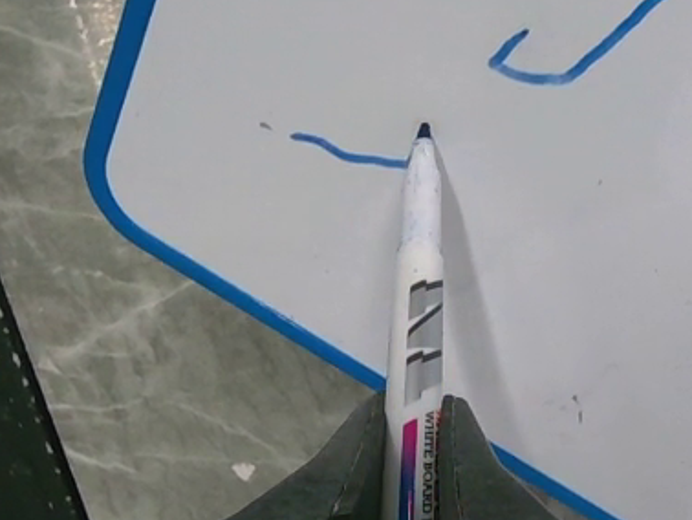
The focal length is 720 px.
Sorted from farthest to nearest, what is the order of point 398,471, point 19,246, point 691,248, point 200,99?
point 19,246 > point 200,99 > point 691,248 > point 398,471

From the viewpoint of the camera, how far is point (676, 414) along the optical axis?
0.553 feet

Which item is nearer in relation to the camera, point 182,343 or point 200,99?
point 200,99

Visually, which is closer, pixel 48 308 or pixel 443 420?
pixel 443 420

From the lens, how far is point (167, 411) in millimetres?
330

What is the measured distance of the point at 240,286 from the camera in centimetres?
19.5

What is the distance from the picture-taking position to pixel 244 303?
0.198 m

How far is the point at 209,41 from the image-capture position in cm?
16.2

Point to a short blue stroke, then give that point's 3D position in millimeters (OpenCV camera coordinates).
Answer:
(345, 154), at (0, -23, 164)

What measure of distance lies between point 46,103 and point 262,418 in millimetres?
162

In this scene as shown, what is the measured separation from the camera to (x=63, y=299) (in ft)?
1.077

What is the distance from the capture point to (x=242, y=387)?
329 mm

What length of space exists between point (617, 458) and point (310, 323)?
9.0 cm

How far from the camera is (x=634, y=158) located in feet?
0.468

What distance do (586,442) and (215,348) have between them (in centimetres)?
19.1

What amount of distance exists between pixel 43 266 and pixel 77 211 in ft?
0.092

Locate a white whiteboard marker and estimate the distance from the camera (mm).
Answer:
[418, 277], 136 mm

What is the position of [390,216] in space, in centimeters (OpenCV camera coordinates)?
(1.1, -1.0, 16.9)

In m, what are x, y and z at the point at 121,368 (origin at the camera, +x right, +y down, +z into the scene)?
(-0.098, 0.049, 0.329)
